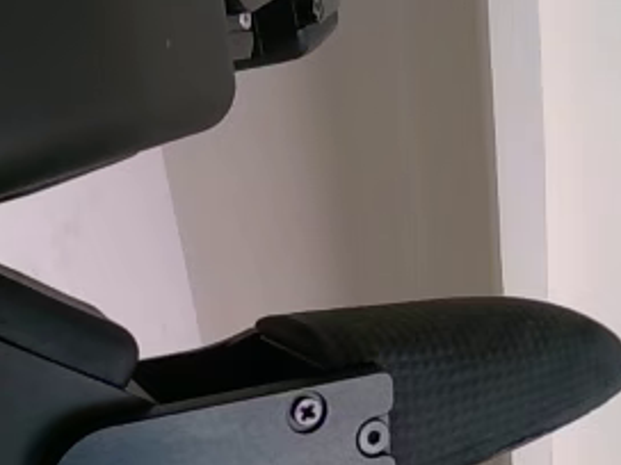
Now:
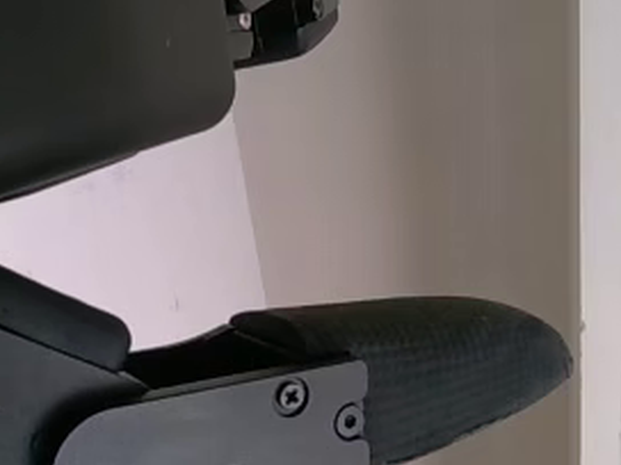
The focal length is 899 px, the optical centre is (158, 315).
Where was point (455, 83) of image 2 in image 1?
[371, 159]
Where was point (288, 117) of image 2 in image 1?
[215, 194]
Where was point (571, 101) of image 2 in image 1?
[478, 174]
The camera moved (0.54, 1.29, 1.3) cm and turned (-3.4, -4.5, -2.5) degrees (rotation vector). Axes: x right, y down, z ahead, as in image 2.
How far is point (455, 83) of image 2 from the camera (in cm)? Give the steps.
In image 1: (371, 159)
Lens distortion: small
Without the rotation = (371, 159) rotated by (3.4, 4.5, 2.5) degrees = (458, 111)
Shift in y = 111 − 83 = 28 px
Pixels from centre = 111 − 315 = -204 px
Depth = (focal length × move down − pixels from centre × move ahead) / shift = (899 × 1.29 − (-204) × 1.3) / 28 = (1159.71 − (-265.2)) / 28 = 1424.91 / 28 = 50.9 cm
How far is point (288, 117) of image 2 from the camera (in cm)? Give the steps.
In image 1: (215, 194)
Lens distortion: small
Without the rotation = (215, 194) rotated by (3.4, 4.5, 2.5) degrees = (294, 142)
Shift in y = 142 − 117 = 25 px
Pixels from centre = 142 − 315 = -173 px
Depth = (focal length × move down − pixels from centre × move ahead) / shift = (899 × 1.29 − (-173) × 1.3) / 25 = (1159.71 − (-224.9)) / 25 = 1384.61 / 25 = 55.4 cm
